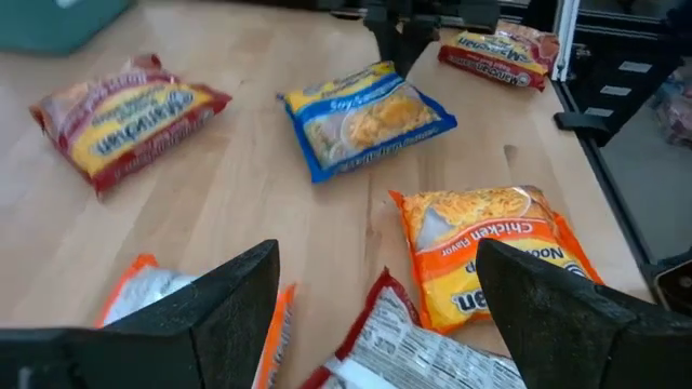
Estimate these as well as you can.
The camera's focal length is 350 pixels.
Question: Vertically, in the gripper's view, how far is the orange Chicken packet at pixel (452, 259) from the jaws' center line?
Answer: down 2.8 inches

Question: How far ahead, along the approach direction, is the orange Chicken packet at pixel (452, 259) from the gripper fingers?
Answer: 4.8 inches

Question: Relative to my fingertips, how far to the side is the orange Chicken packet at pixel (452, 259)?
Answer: right 2.5 inches

